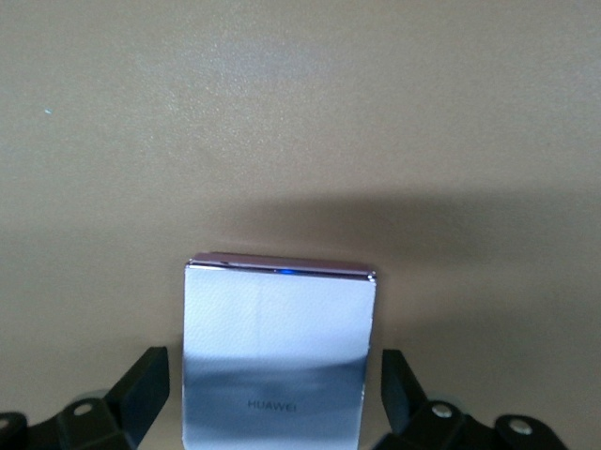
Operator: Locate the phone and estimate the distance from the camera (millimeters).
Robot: (277, 352), 142 millimetres
